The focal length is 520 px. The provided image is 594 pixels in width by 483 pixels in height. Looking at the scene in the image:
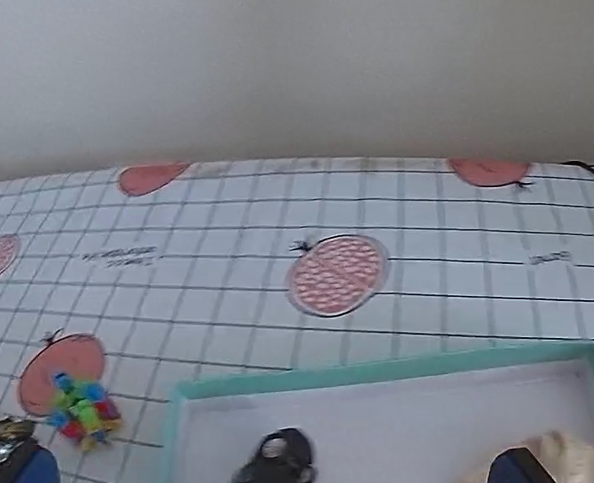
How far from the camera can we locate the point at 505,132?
1.424ft

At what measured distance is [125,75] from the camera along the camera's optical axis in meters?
0.471

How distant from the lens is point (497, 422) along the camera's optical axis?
0.247 meters

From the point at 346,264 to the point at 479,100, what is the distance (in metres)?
0.202

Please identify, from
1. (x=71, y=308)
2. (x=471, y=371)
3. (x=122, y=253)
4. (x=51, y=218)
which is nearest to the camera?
(x=471, y=371)

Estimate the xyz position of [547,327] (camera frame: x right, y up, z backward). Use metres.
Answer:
(0.153, -0.049, -0.286)

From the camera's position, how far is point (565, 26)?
1.160 ft

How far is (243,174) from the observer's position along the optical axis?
0.434m

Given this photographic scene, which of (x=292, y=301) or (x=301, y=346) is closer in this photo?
(x=301, y=346)

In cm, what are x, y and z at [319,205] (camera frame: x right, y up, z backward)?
(1.7, 2.7, -39.2)

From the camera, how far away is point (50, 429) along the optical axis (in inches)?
11.47

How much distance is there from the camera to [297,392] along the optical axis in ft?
0.880

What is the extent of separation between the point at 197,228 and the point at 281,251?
77mm

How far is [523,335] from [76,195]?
0.402 m

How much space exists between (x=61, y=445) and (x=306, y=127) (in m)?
0.342

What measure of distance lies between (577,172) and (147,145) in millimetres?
415

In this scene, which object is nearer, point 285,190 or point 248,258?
point 248,258

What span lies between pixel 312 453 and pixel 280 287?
0.407ft

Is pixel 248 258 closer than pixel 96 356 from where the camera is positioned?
No

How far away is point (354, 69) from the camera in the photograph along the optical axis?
0.428 m

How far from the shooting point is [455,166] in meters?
0.396

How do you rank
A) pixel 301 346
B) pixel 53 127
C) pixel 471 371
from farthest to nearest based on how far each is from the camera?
pixel 53 127 → pixel 301 346 → pixel 471 371

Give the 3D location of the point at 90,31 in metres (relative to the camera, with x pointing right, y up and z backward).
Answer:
(-0.193, 0.206, -0.440)
